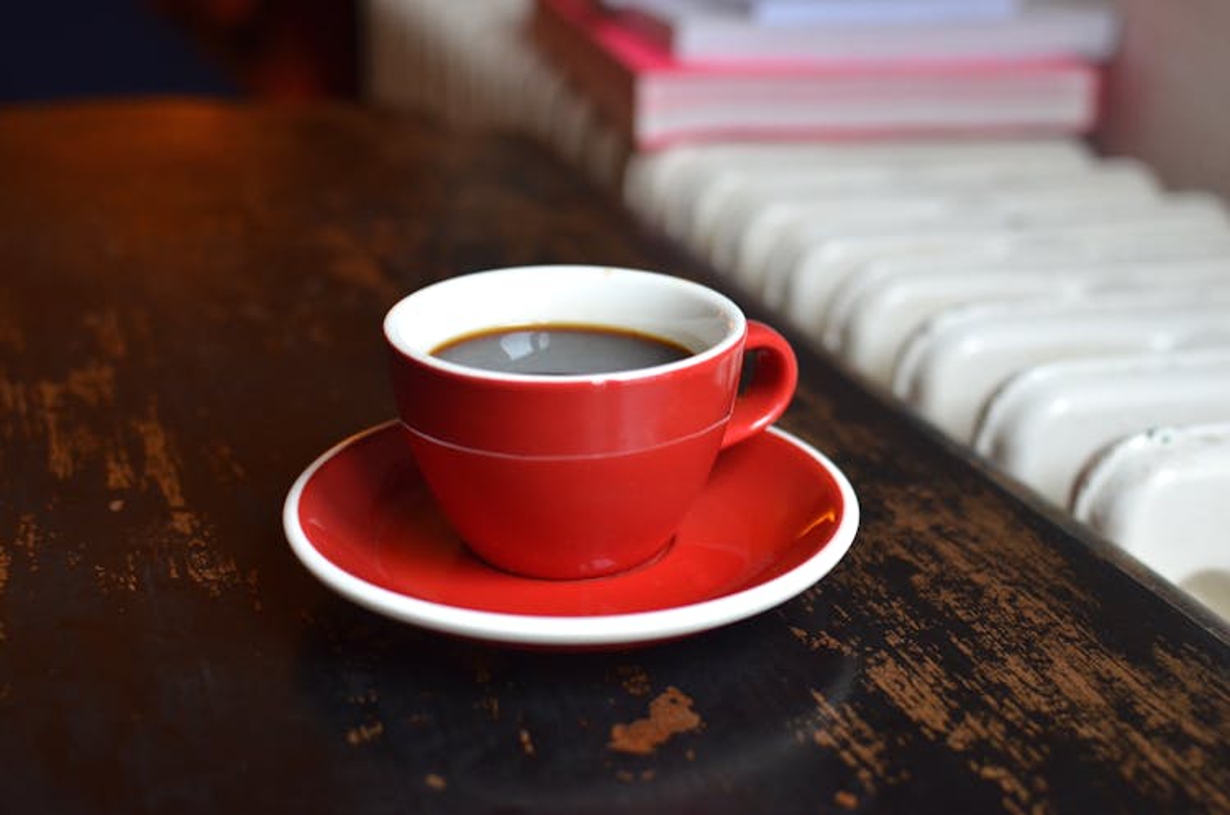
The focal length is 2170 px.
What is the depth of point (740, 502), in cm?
60.1
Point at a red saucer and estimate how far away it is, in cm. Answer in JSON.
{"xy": [658, 599], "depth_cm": 55.4}
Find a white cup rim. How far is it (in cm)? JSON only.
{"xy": [542, 314], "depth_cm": 59.6}
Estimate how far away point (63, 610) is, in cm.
56.5
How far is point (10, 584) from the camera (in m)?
0.58
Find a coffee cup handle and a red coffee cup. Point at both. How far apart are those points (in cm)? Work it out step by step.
Coffee cup handle: at (763, 384), depth ~ 60.2 cm
Red coffee cup: at (578, 423), depth ~ 53.2 cm
Offset in the image plane ~ 5.1 cm
Depth offset = 60.2 - 53.2 = 7.0 cm
Straight-line distance = sqrt(offset in the image plane**2 + depth offset**2) = sqrt(5.1**2 + 7.0**2) = 8.7 cm
